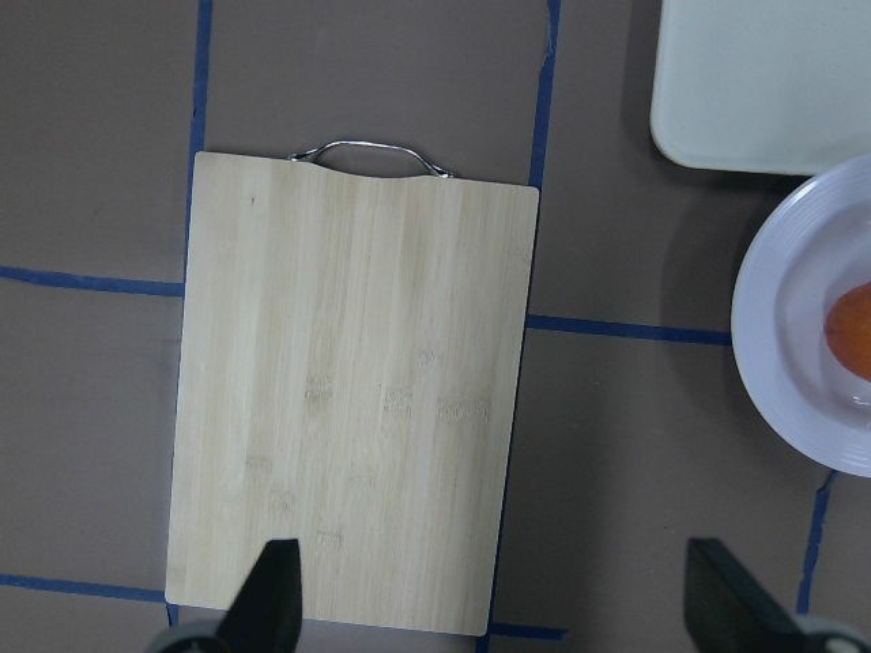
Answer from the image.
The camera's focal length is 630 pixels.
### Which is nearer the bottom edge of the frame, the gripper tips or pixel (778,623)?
pixel (778,623)

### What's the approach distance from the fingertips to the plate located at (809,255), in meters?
0.277m

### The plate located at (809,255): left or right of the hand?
right

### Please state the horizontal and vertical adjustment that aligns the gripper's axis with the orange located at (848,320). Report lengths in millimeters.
right: 269mm / up: 32mm

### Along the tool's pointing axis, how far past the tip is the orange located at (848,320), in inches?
11.1in

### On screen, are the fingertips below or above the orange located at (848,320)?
below

